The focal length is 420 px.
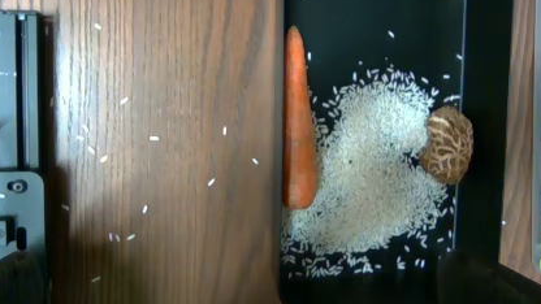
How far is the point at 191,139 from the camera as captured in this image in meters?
0.316

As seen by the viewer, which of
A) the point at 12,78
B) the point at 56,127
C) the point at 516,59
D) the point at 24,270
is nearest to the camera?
the point at 24,270

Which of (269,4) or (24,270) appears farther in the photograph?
(269,4)

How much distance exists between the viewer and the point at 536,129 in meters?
0.398

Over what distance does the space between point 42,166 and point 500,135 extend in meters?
0.348

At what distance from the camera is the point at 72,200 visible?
29.8 cm

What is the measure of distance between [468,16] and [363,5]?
9.5 cm

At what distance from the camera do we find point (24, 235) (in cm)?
26.7

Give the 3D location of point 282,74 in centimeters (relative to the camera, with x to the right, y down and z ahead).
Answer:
(0.8, -5.7, 30.9)

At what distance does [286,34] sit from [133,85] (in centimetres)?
12.1

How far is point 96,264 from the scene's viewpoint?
0.310 m

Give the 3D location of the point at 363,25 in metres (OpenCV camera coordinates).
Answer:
(0.073, -0.101, 0.336)

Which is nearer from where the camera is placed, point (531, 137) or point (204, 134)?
point (204, 134)

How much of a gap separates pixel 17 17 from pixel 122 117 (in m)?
0.094

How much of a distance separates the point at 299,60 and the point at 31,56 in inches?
7.22

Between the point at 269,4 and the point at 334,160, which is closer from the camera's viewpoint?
the point at 269,4

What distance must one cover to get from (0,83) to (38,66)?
25 millimetres

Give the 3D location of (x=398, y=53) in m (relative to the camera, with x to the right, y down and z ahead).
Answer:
(0.104, -0.081, 0.348)

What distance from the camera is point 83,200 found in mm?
301

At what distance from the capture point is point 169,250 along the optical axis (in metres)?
0.324

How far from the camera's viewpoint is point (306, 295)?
35.5 centimetres

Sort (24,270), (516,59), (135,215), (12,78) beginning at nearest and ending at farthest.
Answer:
(24,270) → (12,78) → (135,215) → (516,59)

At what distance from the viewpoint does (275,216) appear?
34.1 centimetres
